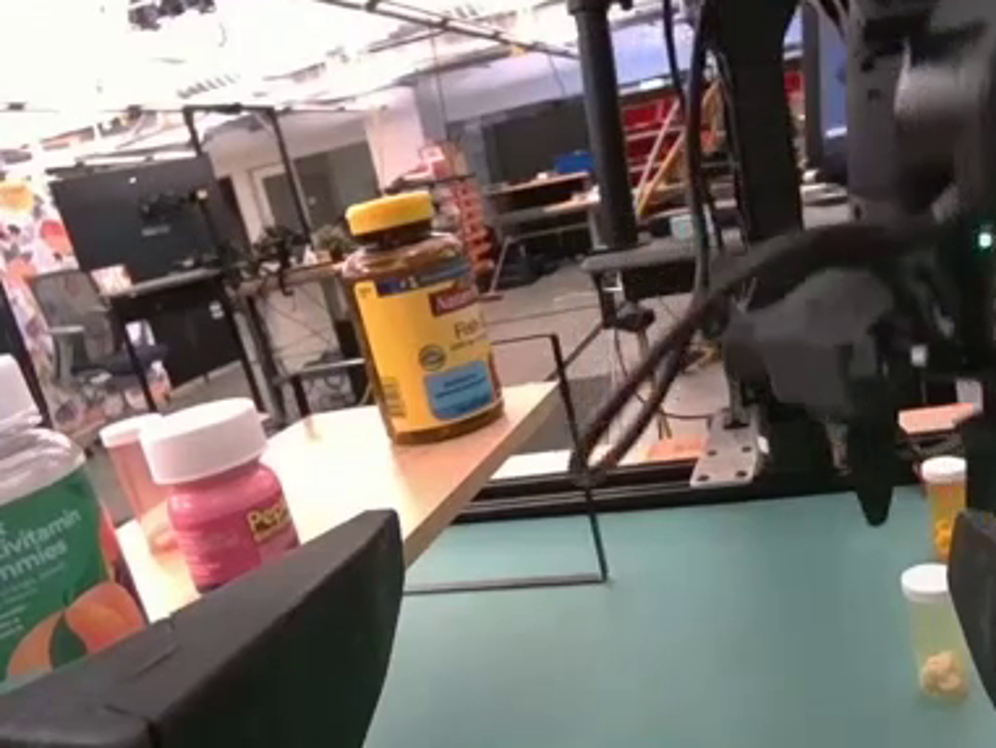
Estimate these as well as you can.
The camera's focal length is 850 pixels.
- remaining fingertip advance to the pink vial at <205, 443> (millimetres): 183
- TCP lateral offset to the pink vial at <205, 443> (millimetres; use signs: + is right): -154
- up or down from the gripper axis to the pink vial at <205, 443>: down
